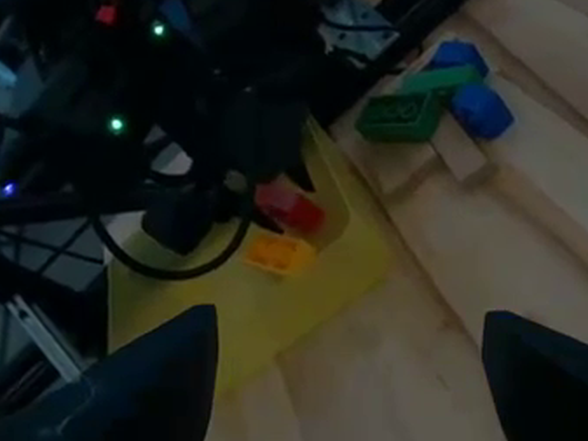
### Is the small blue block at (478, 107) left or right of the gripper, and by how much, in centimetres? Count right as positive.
+11.3

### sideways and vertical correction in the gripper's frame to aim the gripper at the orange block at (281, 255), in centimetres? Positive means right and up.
-3.0, -13.1

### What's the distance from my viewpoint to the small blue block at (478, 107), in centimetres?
40.5

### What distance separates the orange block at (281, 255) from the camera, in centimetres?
47.9

